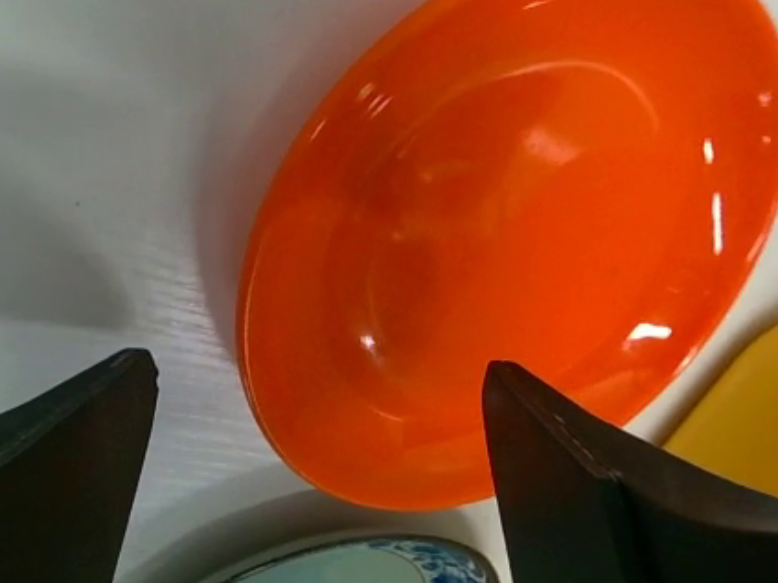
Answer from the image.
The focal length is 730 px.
From which side should air be blown at the orange plate seen at (537, 182) to move it toward the photo's middle, right or left? -> right
If this photo were flipped vertically, which side would the orange plate seen at (537, 182) be on, left or right? -> right
